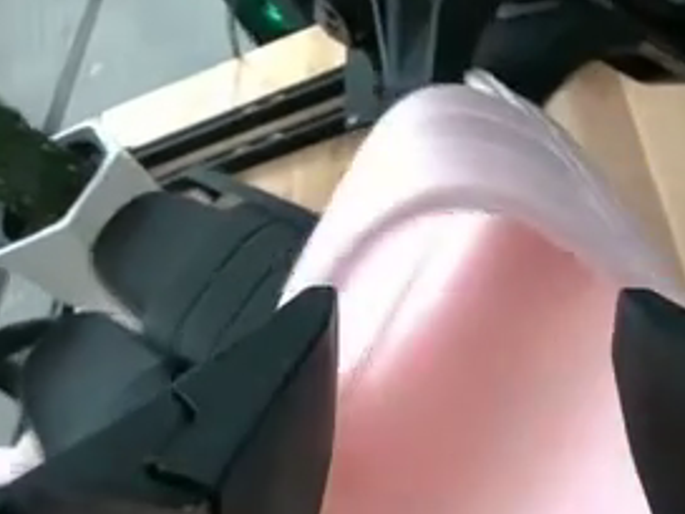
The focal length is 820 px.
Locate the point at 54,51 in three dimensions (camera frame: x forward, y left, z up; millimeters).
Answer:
(3321, 1148, 827)

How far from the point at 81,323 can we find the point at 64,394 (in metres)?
0.055

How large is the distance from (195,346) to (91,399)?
6.7 cm

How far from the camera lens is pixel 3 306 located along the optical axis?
2497 millimetres

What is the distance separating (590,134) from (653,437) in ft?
1.897

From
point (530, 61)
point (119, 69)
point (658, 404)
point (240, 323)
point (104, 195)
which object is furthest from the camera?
point (119, 69)

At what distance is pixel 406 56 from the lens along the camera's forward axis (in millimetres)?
214

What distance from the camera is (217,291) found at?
1.375ft

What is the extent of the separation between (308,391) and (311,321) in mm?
10

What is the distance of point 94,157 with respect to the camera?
71.7cm

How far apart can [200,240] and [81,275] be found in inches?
11.26

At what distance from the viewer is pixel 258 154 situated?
31.72 inches

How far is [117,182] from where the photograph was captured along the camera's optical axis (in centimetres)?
68.8

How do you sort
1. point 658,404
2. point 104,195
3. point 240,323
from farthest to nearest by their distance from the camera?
point 104,195, point 240,323, point 658,404

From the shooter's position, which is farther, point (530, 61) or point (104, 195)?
point (104, 195)

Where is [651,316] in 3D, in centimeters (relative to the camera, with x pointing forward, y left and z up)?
(9.4, -3.6, -0.7)

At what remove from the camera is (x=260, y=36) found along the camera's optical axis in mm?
2430

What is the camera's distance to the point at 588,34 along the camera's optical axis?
22.2cm

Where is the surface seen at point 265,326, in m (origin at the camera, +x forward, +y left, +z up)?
(0.093, 0.008, -0.008)

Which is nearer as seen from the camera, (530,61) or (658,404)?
(658,404)

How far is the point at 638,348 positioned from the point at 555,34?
0.153m

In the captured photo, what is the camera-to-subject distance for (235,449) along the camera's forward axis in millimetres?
66

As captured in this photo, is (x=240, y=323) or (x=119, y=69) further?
(x=119, y=69)
